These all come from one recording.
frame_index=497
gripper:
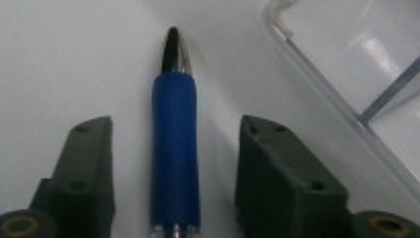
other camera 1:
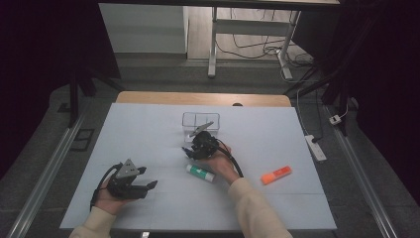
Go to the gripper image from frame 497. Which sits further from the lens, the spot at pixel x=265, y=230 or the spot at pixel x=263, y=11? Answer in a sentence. Between the spot at pixel x=263, y=11 and the spot at pixel x=265, y=230, the object deeper in the scene is the spot at pixel x=263, y=11.
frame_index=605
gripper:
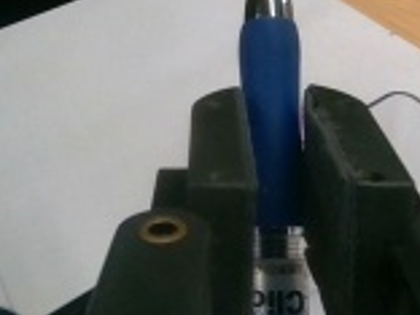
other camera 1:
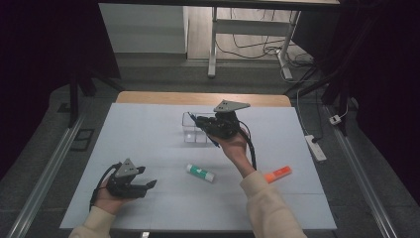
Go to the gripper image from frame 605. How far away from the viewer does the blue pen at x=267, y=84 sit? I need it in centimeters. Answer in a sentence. The blue pen at x=267, y=84 sits 9.3 cm from the camera.
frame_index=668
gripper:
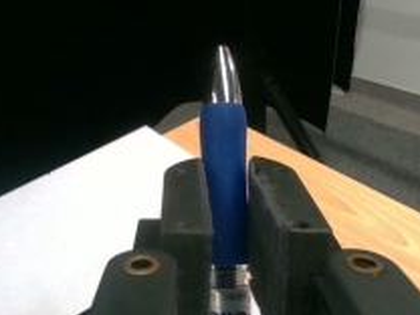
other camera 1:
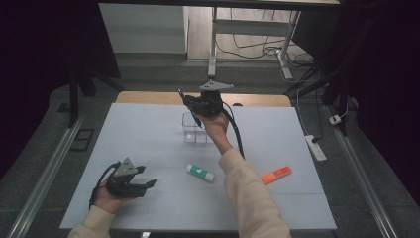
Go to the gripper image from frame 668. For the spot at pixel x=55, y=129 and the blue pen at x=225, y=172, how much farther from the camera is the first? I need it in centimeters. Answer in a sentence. Behind the blue pen at x=225, y=172, at a greater camera distance, sits the spot at pixel x=55, y=129, by 88.0 cm.
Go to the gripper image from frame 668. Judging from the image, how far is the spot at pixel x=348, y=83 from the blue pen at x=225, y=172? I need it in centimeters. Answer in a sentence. The direct distance between the spot at pixel x=348, y=83 and the blue pen at x=225, y=172 works out to 187.9 cm.
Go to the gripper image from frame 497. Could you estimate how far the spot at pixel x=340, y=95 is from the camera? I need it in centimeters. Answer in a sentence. The range from the camera to the spot at pixel x=340, y=95 is 12.4 cm.
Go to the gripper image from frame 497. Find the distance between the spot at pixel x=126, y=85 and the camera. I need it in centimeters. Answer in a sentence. As far as I can tell, the spot at pixel x=126, y=85 is 12.2 cm from the camera.
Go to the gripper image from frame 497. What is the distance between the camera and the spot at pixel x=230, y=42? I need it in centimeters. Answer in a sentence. As far as I can tell, the spot at pixel x=230, y=42 is 12.9 cm from the camera.
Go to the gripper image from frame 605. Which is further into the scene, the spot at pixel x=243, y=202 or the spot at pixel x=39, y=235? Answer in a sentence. Checking the spot at pixel x=243, y=202 against the spot at pixel x=39, y=235, the farther from the camera turns out to be the spot at pixel x=39, y=235.
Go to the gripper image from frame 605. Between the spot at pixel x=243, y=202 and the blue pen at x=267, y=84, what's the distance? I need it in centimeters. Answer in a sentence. The distance of the spot at pixel x=243, y=202 from the blue pen at x=267, y=84 is about 2.7 cm.
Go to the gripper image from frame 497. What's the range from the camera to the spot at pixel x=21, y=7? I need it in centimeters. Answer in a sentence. The camera is separated from the spot at pixel x=21, y=7 by 13.0 cm.
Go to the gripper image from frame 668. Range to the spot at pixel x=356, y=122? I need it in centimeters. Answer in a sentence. The picture puts the spot at pixel x=356, y=122 at a depth of 170.9 cm.
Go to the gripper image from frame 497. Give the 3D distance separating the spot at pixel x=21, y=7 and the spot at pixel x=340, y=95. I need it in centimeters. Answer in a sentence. From the spot at pixel x=21, y=7 to the spot at pixel x=340, y=95 it is 9.6 cm.
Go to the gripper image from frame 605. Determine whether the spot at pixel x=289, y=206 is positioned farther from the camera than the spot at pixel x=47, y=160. nope
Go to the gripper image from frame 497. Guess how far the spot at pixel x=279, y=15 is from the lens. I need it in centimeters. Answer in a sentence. The range from the camera to the spot at pixel x=279, y=15 is 13.3 cm.
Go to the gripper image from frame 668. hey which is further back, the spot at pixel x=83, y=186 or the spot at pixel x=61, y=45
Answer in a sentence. Of the spot at pixel x=83, y=186 and the spot at pixel x=61, y=45, the one with the larger depth is the spot at pixel x=61, y=45.
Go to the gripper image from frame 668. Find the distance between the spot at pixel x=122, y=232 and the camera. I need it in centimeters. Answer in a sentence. Measured from the camera, the spot at pixel x=122, y=232 is 36.6 cm away.
